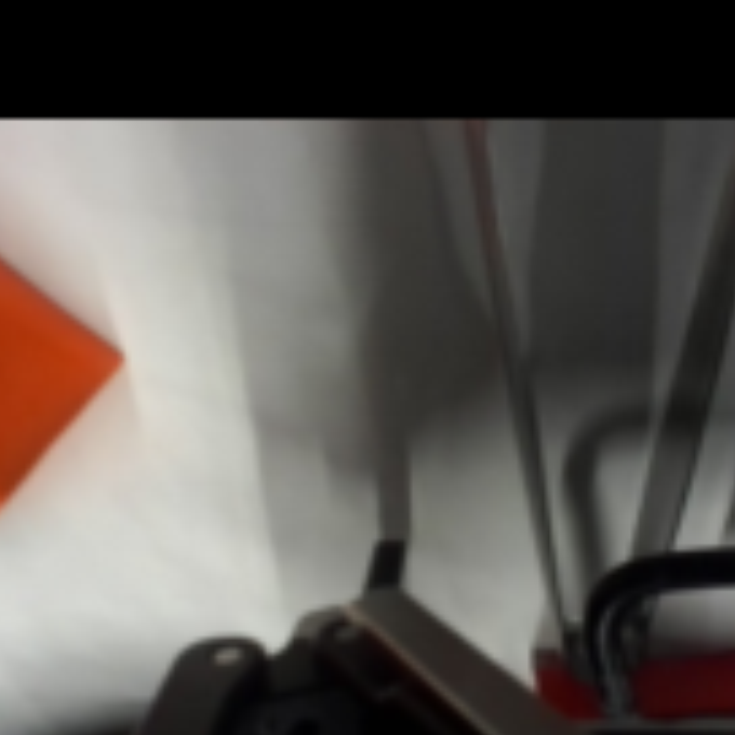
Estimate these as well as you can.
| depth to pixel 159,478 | 16.7 centimeters. |
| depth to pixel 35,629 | 19.1 centimeters. |
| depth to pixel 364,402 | 15.4 centimeters. |
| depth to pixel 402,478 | 16.1 centimeters. |
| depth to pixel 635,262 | 13.6 centimeters. |
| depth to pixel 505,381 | 14.9 centimeters. |
